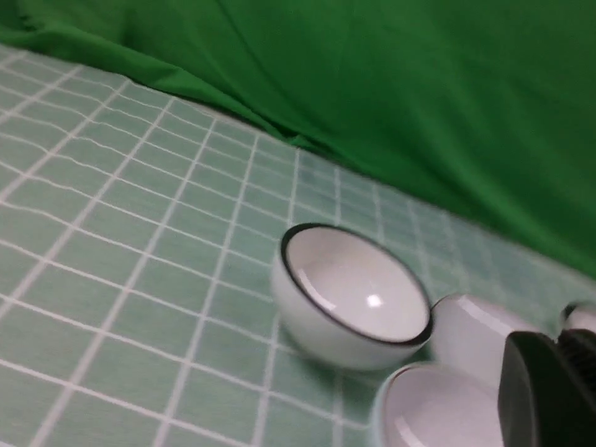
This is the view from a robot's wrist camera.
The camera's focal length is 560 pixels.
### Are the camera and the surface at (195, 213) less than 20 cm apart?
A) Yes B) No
B

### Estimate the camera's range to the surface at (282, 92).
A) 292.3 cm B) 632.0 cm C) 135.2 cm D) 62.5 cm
D

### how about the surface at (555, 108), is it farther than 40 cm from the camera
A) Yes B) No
A

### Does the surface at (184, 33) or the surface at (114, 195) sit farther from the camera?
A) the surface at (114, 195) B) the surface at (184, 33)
B

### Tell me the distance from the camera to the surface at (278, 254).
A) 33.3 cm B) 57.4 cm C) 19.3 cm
A

